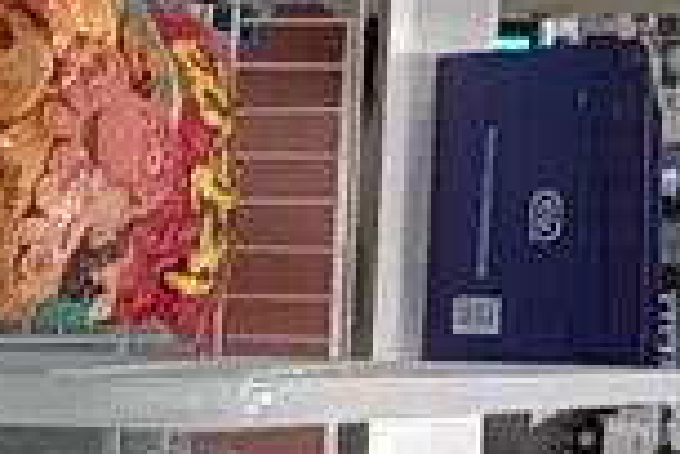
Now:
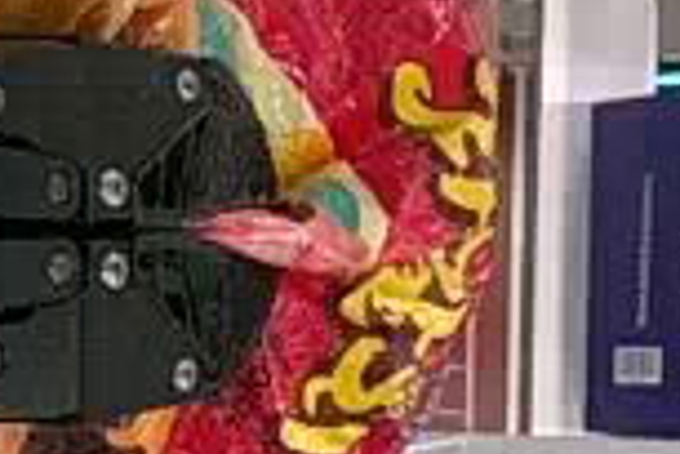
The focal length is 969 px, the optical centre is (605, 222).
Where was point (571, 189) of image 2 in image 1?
[414, 139]
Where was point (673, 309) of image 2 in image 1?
[513, 261]
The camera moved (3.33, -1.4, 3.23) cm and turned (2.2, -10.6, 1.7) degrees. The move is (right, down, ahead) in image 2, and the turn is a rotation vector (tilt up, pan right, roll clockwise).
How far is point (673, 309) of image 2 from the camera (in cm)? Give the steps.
In image 1: (513, 261)
Lens distortion: small
Corrected for the turn = (513, 261) rotated by (-2.2, 10.6, -1.7) degrees = (695, 298)
Shift in x = 695 − 673 = 22 px
Pixels from centre = 695 − 605 = 90 px
Depth = (focal length × move right − pixels from centre × move ahead) / shift = (969 × 3.33 − 90 × 3.23) / 22 = (3226.77 − 290.7) / 22 = 2936.07 / 22 = 133.5 cm
